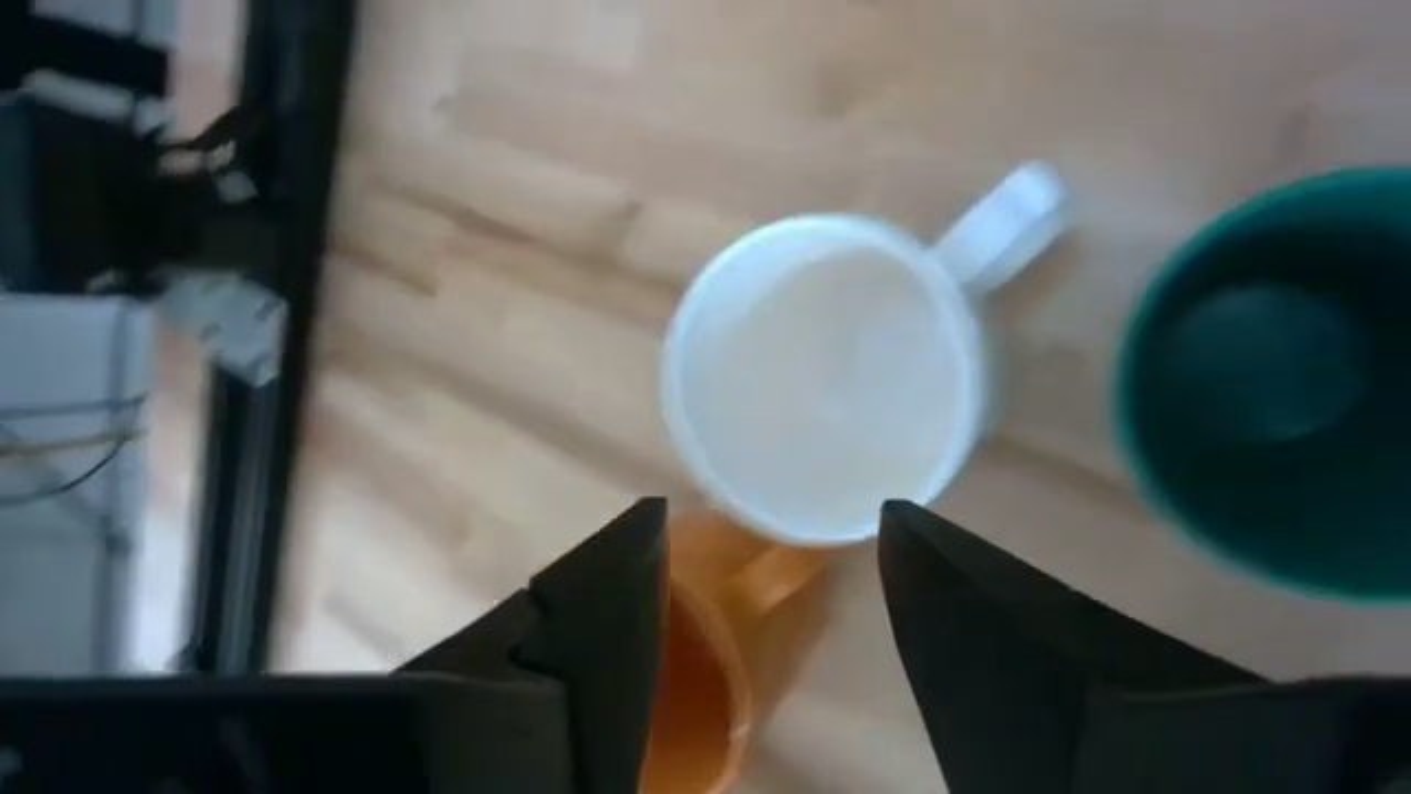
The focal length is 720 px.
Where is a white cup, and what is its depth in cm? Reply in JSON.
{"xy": [766, 338], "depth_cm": 21.3}
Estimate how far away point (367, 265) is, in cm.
40.3
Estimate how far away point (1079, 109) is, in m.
0.229
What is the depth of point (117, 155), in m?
0.328
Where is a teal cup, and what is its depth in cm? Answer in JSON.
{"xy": [1266, 349], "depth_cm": 21.1}
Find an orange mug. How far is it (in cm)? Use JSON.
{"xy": [746, 594], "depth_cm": 21.2}
